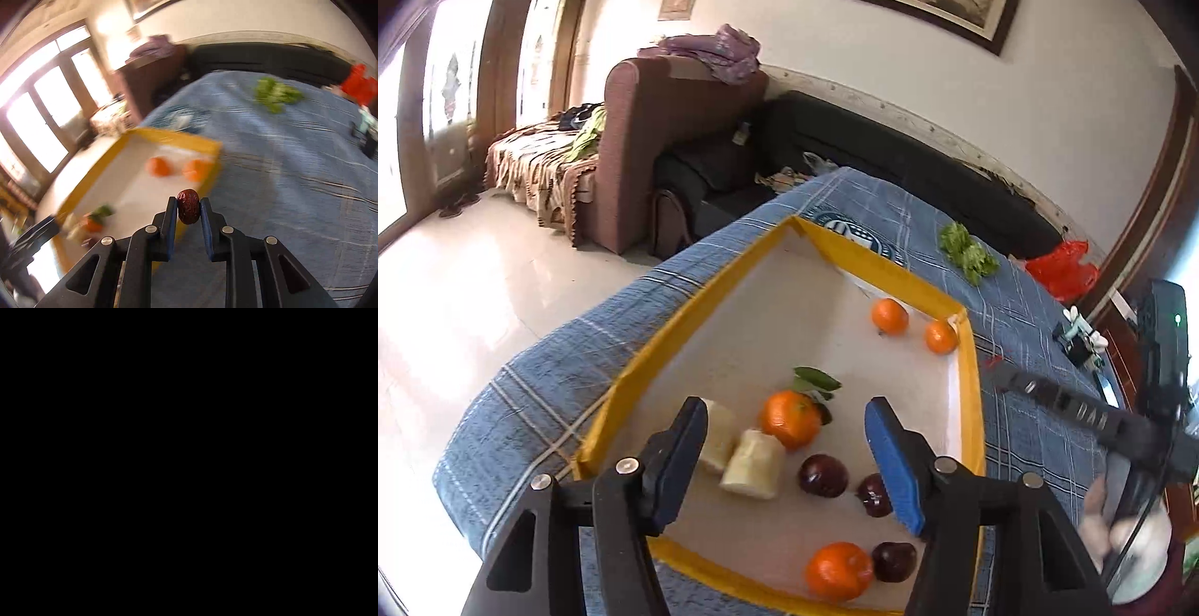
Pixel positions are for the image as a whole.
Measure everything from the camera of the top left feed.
What is the depth value of pixel (241, 183) in centimetres?
=> 19.5 cm
Which object lies further away from the lens, pixel (90, 131) or the wrinkled red date near (188, 206)?
=> pixel (90, 131)
How far does pixel (108, 203) sit from the wrinkled red date near (188, 206) in centimetres?
=> 19.4 cm
I'd like to know the distance between pixel (155, 72) and pixel (90, 131). Answer in centimetres.
=> 214.7 cm
How far is pixel (155, 72) from me, looking through this camera in centimetres?
=> 113.8 cm
Can you tell how far pixel (184, 110) is from the camera in centimetres?
=> 36.5 cm
Checking: how far is pixel (172, 213) from pixel (241, 183) in centimetres?
=> 13.3 cm
